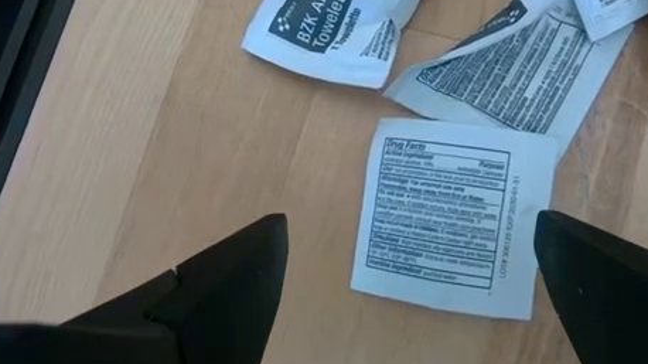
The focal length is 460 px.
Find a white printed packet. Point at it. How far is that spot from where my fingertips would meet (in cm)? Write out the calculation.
Where the fingertips would meet: pixel (412, 227), depth ≈ 10.9 cm
White printed packet: pixel (459, 177), depth ≈ 12.5 cm
Ahead = object depth - fingertip depth = 12.5 - 10.9 = 1.6 cm
Right of the fingertips ≈ 1.4 cm
Down from the fingertips ≈ -1.1 cm
Straight-line distance = √(ahead² + right² + down²) = √(1.6² + 1.4² + (-1.1)²) = 2.4 cm
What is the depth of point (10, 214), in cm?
14.6
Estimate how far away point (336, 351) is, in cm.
12.6
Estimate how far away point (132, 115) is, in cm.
14.5
